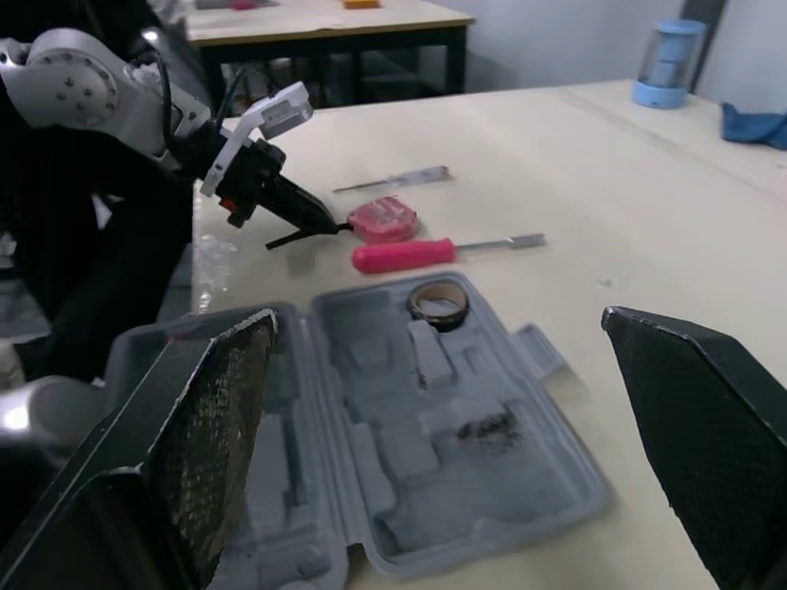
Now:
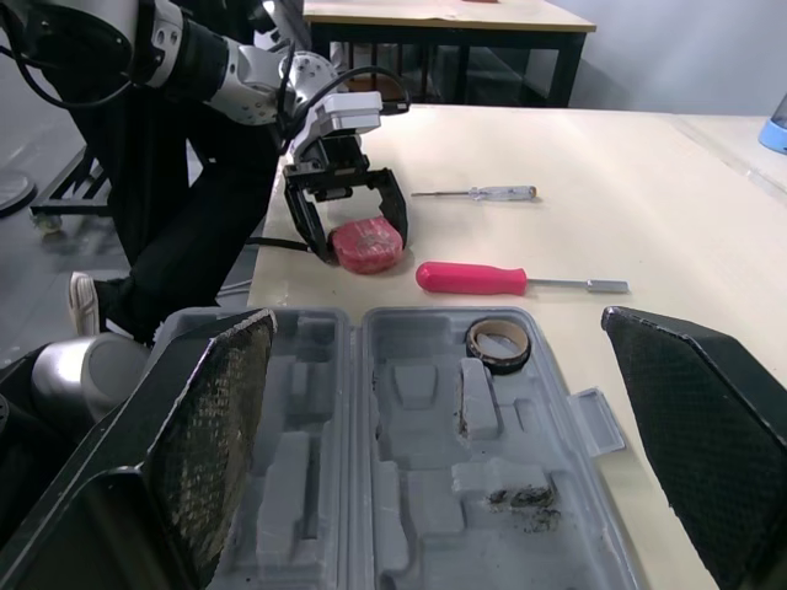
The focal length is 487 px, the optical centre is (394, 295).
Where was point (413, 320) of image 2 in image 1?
[357, 298]
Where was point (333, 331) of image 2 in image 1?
[284, 322]
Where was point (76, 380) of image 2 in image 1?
[24, 425]
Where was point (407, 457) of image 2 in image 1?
[377, 417]
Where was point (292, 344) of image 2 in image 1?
hidden
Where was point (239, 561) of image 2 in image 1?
[237, 540]
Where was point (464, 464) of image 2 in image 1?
[428, 411]
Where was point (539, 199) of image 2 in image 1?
[451, 177]
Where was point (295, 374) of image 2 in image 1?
hidden
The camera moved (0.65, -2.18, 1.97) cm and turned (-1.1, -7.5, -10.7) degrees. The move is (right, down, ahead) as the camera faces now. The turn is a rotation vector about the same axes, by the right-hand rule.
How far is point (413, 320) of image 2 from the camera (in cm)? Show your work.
Same point in image 1: (357, 298)
Lens distortion: small
Without the rotation = (357, 298) rotated by (1.1, 7.5, 10.7) degrees = (421, 288)
Parallax in y = 288 - 320 = -32 px
Pixels from centre = 288 - 295 = -7 px
Depth = (focal length · move down - pixels from centre · move ahead) / parallax = (487 · (-2.18) - (-7) · 1.97) / (-32) = (-1061.66 - (-13.79)) / (-32) = -1047.87 / (-32) = 32.7 cm
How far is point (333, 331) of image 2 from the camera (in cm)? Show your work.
Same point in image 1: (284, 322)
Lens distortion: small
Without the rotation = (284, 322) rotated by (1.1, 7.5, 10.7) degrees = (347, 298)
Parallax in y = 298 - 331 = -33 px
Pixels from centre = 298 - 295 = 3 px
Depth = (focal length · move down - pixels from centre · move ahead) / parallax = (487 · (-2.18) - 3 · 1.97) / (-33) = (-1061.66 - 5.91) / (-33) = -1067.57 / (-33) = 32.4 cm
